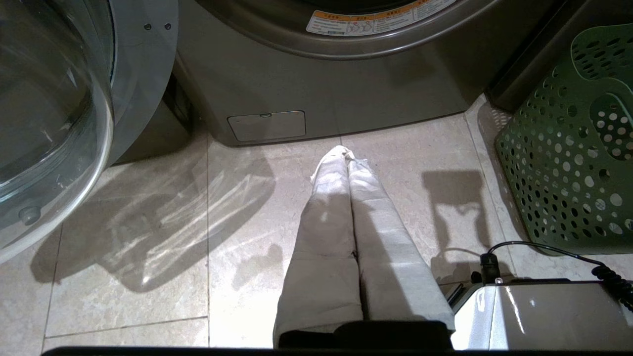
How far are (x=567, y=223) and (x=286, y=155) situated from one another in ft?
1.908

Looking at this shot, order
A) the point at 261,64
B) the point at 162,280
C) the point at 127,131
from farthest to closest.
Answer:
the point at 162,280, the point at 261,64, the point at 127,131

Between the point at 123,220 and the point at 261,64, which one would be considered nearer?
the point at 261,64

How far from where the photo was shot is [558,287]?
0.446m

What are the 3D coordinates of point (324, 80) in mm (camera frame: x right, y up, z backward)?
(15, 179, -586)

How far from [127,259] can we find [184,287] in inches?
5.69

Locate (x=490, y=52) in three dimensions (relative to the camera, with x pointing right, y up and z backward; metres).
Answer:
(0.333, 0.241, -0.609)

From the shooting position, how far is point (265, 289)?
67.4 cm

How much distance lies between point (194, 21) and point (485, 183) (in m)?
0.693

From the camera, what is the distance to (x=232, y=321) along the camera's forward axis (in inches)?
25.60

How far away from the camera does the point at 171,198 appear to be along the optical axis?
2.448 ft

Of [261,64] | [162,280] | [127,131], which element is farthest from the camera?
[162,280]

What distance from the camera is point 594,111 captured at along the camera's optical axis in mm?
481

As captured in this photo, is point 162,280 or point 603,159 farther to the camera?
point 162,280

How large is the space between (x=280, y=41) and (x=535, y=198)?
57.2 centimetres

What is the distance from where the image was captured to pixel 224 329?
0.645 metres

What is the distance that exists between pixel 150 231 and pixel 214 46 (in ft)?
1.490

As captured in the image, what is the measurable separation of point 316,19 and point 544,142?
1.526ft

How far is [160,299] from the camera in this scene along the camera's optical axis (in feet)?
2.184

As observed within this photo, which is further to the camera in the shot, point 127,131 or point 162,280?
point 162,280

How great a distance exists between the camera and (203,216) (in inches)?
28.79

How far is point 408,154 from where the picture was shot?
0.790 m

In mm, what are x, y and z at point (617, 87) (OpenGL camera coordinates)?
(424, 128, -447)
